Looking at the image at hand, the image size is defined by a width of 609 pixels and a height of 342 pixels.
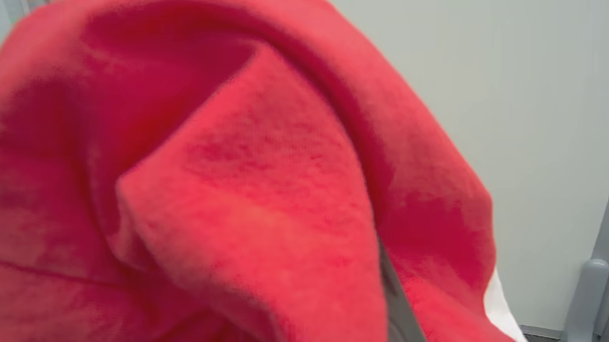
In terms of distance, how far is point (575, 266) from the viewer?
0.545 metres

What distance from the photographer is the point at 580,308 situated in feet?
1.813

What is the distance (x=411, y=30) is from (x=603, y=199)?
1.187ft

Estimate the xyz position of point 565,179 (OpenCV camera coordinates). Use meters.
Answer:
(0.373, 0.012, 0.514)

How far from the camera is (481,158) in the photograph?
0.549 metres

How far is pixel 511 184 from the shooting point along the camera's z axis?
54.5 centimetres

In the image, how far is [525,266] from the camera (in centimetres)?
57.5

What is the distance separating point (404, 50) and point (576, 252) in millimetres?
400

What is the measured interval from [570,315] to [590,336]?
0.042 meters

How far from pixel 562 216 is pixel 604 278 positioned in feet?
0.387

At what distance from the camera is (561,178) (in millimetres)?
515

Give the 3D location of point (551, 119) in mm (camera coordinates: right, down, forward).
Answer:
(336, -71, 497)

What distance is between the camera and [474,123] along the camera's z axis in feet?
1.762

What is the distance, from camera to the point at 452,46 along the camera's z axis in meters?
0.517

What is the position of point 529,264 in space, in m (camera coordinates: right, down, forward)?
(0.361, 0.149, 0.572)

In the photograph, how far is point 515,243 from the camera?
1.869 feet

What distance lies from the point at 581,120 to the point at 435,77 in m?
0.201
